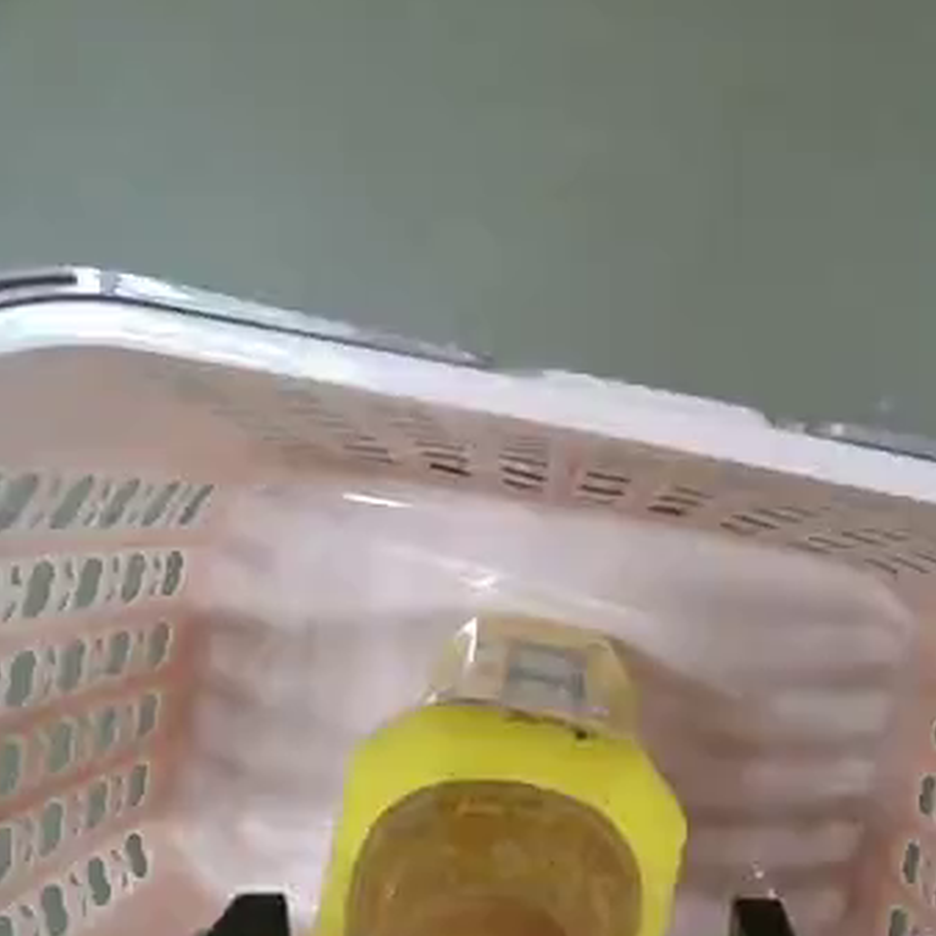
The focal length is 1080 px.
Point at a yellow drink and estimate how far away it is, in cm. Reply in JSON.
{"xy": [497, 893], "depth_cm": 14.9}
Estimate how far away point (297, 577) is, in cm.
34.4
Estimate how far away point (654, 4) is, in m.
0.337
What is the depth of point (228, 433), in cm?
28.1
